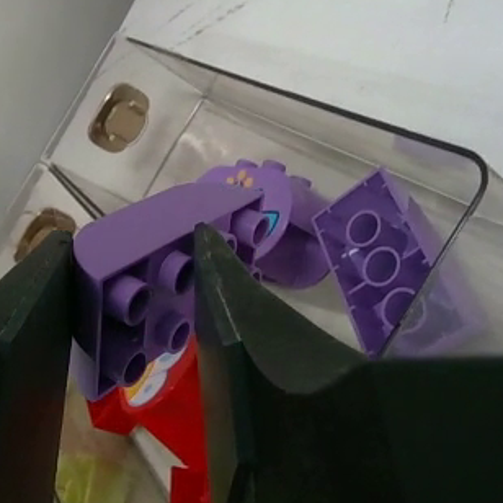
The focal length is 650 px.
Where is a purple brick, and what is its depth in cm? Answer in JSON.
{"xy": [134, 281], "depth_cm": 13.1}
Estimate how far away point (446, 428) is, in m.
0.032
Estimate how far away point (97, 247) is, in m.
0.138
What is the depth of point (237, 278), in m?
0.107
